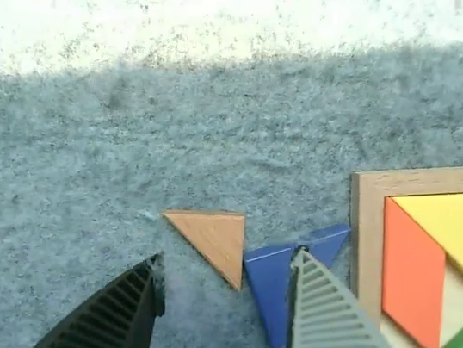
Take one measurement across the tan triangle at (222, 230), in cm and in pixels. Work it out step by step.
Physical size ≈ 2.4 cm
Edge pixels: (199, 252), (240, 213)
Apparent size = √((240 − 199)² + (252 − 213)²) = 57 px
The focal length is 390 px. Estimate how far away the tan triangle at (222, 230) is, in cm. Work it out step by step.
Depth = focal length × physical size ÷ apparent size = 390 × 2.4 ÷ 57 = 16.4 cm
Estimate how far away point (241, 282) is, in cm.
17.1
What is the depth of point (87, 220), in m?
0.17
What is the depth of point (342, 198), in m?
0.17
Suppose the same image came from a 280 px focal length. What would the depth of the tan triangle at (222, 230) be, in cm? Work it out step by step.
Depth = focal length × physical size ÷ apparent size = 280 × 2.4 ÷ 57 = 11.8 cm
